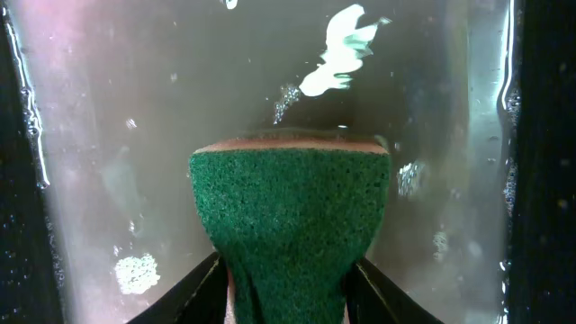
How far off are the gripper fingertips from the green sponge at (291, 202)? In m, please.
0.029 m.
